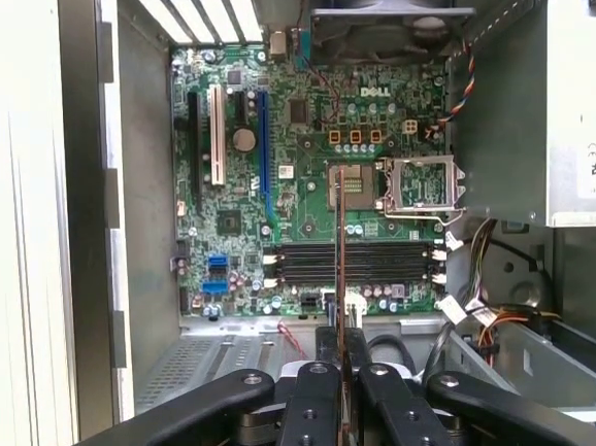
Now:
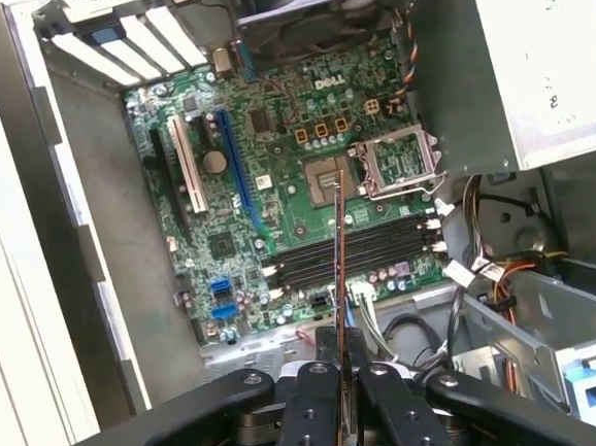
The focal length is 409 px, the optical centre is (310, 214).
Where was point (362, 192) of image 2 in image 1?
[379, 206]
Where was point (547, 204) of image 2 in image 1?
[551, 264]
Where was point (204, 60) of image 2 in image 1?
[260, 38]
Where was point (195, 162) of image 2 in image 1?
[225, 134]
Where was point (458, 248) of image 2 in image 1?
[455, 285]
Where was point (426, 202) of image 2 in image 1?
[437, 232]
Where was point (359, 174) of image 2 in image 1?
[380, 188]
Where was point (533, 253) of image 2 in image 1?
[529, 309]
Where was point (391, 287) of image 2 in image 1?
[382, 306]
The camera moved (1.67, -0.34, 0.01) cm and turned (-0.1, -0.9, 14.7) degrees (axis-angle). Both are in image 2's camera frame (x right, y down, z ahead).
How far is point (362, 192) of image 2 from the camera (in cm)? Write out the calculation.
Same point in image 1: (379, 206)
Lens distortion: small
Without the rotation = (379, 206) rotated by (0.1, 0.9, -14.7) degrees = (381, 187)
Parallax in x = 381 - 362 = 19 px
Pixels from centre = 381 - 310 = 71 px
Depth = (focal length * move right - pixels from centre * move ahead) / parallax = (409 * 1.67 - 71 * 0.01) / 19 = (683.03 - 0.71) / 19 = 682.32 / 19 = 35.9 cm
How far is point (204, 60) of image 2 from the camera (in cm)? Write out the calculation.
Same point in image 1: (260, 38)
Lens distortion: small
Without the rotation = (260, 38) rotated by (0.1, 0.9, -14.7) degrees = (223, 55)
Parallax in x = 223 - 204 = 19 px
Pixels from centre = 223 - 310 = -87 px
Depth = (focal length * move right - pixels from centre * move ahead) / parallax = (409 * 1.67 - (-87) * 0.01) / 19 = (683.03 - (-0.87)) / 19 = 683.9 / 19 = 36.0 cm
